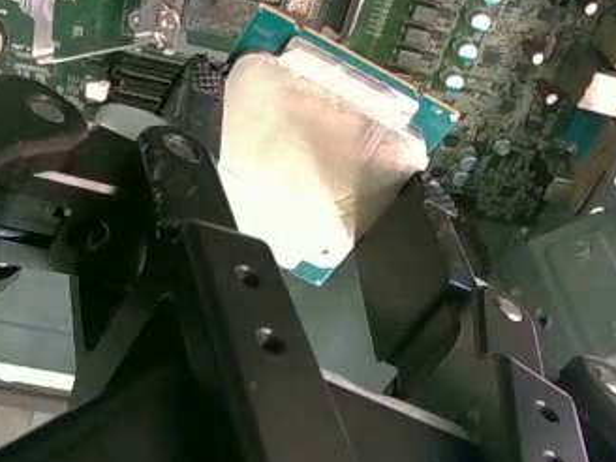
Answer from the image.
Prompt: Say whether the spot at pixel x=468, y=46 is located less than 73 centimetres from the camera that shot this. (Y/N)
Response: Y

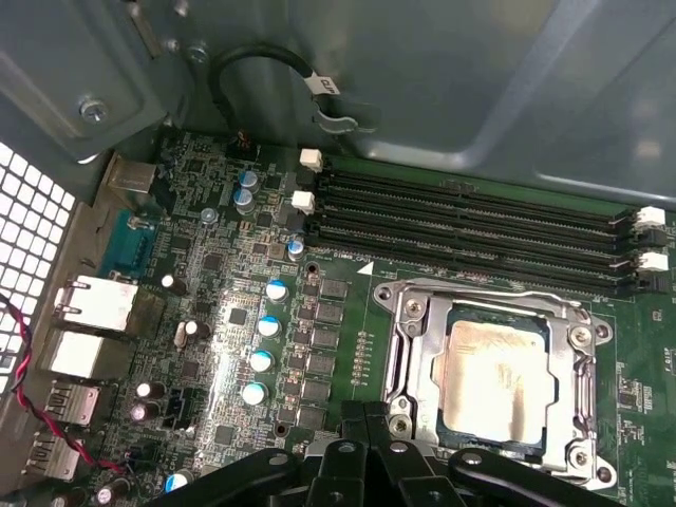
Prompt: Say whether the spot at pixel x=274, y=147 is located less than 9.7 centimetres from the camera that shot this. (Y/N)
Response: N

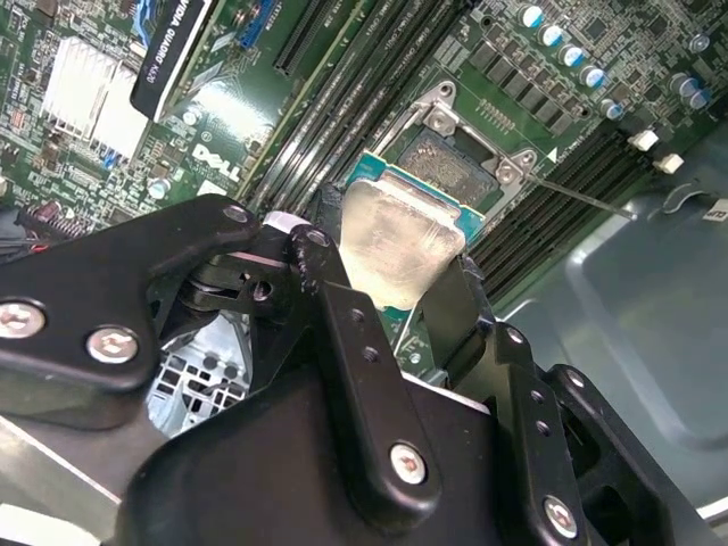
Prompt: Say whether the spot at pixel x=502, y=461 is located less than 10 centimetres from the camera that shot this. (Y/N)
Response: Y

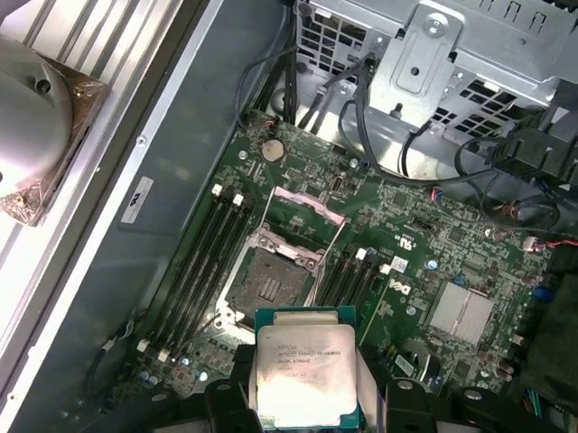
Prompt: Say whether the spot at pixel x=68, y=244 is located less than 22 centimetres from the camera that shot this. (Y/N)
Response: Y

